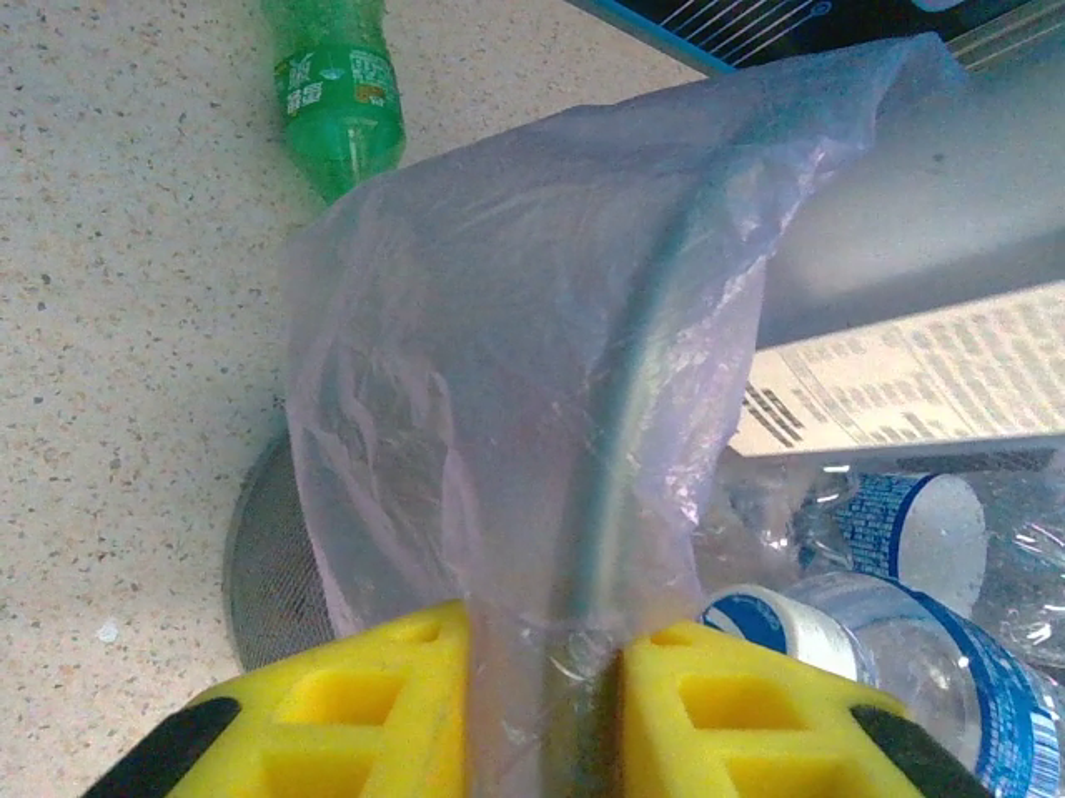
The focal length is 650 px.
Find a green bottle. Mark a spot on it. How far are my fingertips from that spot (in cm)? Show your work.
Where the fingertips would meet: at (541, 635), depth ≈ 9.3 cm
Green bottle: at (335, 75), depth ≈ 30.6 cm
Forward = object depth - fingertip depth = 30.6 - 9.3 = 21.3 cm
Right of the fingertips ≈ -9.5 cm
Down from the fingertips ≈ -18.8 cm
Straight-line distance = sqrt(forward^2 + right^2 + down^2) = sqrt(21.3^2 + (-9.5)^2 + (-18.8)^2) = 30.0 cm
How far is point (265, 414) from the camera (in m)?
0.323
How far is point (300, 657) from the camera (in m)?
0.072
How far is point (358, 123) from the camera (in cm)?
31.3
